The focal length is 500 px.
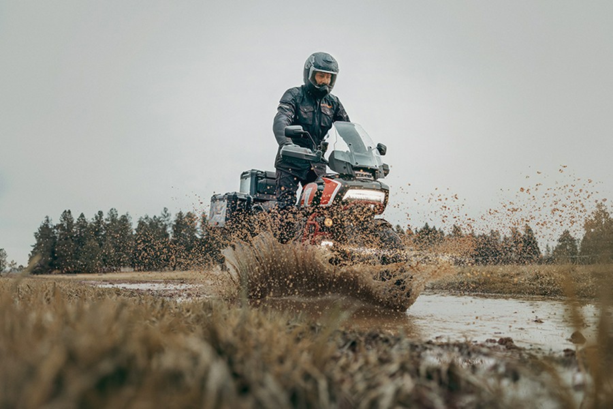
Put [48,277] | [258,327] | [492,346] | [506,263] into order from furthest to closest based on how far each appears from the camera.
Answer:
[48,277]
[506,263]
[492,346]
[258,327]

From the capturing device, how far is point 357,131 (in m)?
6.77

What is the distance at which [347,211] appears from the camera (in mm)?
5676

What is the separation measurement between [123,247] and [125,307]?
149ft

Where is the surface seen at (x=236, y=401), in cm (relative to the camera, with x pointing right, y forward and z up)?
(-15, 108, -42)

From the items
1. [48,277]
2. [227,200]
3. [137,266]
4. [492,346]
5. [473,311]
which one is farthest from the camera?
[137,266]

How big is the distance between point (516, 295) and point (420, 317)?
3.15 metres

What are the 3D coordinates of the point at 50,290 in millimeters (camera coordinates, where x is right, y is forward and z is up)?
(-2539, 4984, -846)

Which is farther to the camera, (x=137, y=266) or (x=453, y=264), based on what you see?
(x=137, y=266)

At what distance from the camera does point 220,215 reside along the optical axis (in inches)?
364

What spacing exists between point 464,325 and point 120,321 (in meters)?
3.27

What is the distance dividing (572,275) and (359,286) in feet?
14.2

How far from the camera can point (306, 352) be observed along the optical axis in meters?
1.74

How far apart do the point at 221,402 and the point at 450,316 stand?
13.9 ft

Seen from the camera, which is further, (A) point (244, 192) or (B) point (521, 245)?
(B) point (521, 245)

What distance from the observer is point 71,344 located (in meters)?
1.25

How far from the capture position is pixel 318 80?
24.4ft

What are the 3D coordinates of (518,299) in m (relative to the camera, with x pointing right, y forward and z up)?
(2.84, 6.74, -1.27)

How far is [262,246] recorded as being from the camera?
19.7 feet

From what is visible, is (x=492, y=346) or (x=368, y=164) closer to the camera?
(x=492, y=346)

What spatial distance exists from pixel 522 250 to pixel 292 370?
12204 millimetres

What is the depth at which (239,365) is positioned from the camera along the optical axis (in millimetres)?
1497

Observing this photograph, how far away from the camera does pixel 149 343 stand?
59.1 inches
